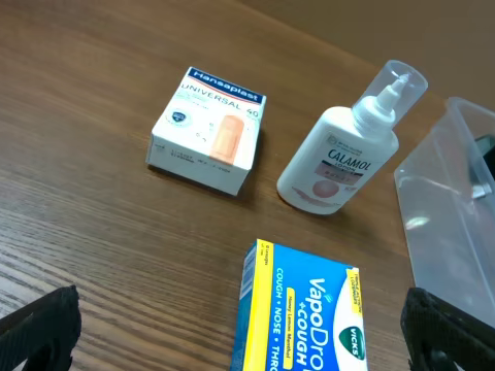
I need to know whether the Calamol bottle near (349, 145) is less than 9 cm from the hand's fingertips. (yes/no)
no
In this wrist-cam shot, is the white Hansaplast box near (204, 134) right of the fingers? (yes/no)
no
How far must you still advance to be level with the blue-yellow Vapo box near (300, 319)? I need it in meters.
around 0.075 m
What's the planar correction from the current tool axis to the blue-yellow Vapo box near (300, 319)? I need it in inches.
1.4 in right, 3.5 in down
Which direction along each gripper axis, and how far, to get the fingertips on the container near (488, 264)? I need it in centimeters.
16.8 cm right, 7.5 cm down, 10.9 cm forward
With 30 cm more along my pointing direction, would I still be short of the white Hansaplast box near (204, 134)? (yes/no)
no
